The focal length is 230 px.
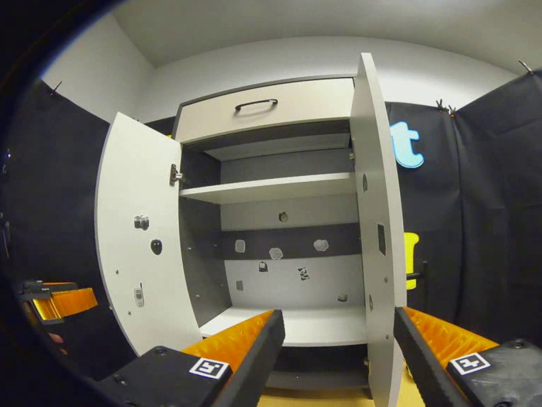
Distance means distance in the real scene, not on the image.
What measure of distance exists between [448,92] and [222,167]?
0.99 meters

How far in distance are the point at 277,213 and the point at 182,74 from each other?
1.31 m

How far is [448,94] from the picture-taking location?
0.66 metres

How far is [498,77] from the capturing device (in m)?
0.67

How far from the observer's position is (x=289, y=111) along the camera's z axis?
1.008 ft

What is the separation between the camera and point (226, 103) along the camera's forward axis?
0.34 meters

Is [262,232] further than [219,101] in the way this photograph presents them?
Yes

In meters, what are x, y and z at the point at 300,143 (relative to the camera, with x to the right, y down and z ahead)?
(0.049, -0.123, 0.397)

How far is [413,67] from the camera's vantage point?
0.77m

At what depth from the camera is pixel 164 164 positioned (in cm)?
31.5

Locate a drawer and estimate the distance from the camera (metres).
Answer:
(263, 110), 0.316 metres

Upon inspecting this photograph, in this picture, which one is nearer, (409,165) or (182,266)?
(182,266)

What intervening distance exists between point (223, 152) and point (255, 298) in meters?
0.34

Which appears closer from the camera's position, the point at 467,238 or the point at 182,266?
the point at 182,266

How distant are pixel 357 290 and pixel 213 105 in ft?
1.53

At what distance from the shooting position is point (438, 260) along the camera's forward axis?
0.48 m

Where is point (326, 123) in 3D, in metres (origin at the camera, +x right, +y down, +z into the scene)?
(0.075, -0.133, 0.306)

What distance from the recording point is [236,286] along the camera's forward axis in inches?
17.82
